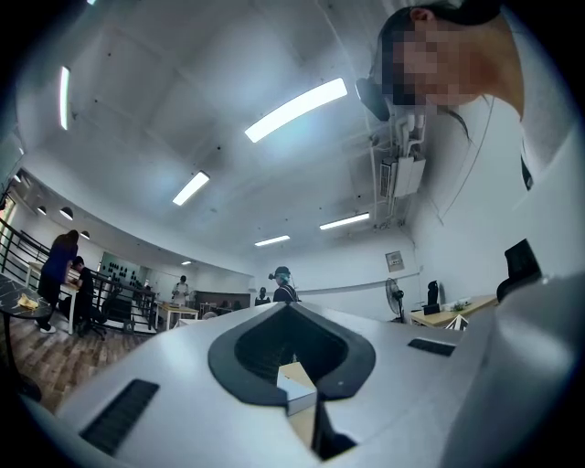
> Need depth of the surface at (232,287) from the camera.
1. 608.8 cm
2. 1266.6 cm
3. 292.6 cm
1
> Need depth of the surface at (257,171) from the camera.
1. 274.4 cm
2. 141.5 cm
1
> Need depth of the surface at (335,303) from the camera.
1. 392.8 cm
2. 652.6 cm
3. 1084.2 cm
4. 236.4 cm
1
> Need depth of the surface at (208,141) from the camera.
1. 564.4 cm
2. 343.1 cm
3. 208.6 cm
3
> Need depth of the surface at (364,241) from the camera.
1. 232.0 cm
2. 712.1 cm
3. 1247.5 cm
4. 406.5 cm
4
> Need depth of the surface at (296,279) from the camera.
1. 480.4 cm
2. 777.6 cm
1
